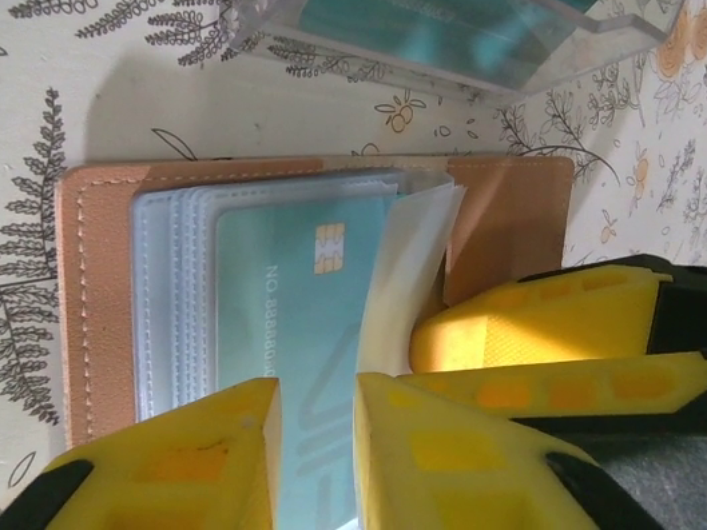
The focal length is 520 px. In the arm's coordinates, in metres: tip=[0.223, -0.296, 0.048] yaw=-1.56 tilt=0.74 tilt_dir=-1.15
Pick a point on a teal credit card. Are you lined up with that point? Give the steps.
Teal credit card: pixel (292, 290)
Going straight down, the gripper lands at: (257, 362)
Offset right in the picture ≈ 0.009 m
Offset up in the picture ≈ 0.014 m
Picture right, in the arm's axes = (cos(yaw), sin(yaw)) = (cos(-1.56), sin(-1.56)) = (0.011, -1.000)
Picture up, in the arm's axes = (-sin(yaw), cos(yaw)) = (1.000, 0.011)
Move = offset right × picture right + offset up × picture up = 0.009 × (0.011, -1.000) + 0.014 × (1.000, 0.011) = (0.014, -0.009) m
Goal = tip + move = (0.223, -0.296) + (0.014, -0.009) = (0.237, -0.305) m
Distance to move = √(0.014² + (-0.009)²) = 0.017 m
Lined up (within 0.02 m)? 0.017 < 0.02, so yes
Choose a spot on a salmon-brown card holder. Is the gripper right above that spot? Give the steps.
Salmon-brown card holder: pixel (98, 290)
Going straight down, the gripper lands at: (257, 362)
Offset right in the picture ≈ -0.028 m
Offset up in the picture ≈ 0.020 m
Picture right, in the arm's axes = (cos(yaw), sin(yaw)) = (cos(-1.56), sin(-1.56)) = (0.011, -1.000)
Picture up, in the arm's axes = (-sin(yaw), cos(yaw)) = (1.000, 0.011)
Move = offset right × picture right + offset up × picture up = -0.028 × (0.011, -1.000) + 0.020 × (1.000, 0.011) = (0.020, 0.028) m
Goal = tip + move = (0.223, -0.296) + (0.020, 0.028) = (0.243, -0.268) m
Distance to move = √(0.020² + 0.028²) = 0.034 m
Lined up (within 0.02 m)? 0.034 ≥ 0.02, so no
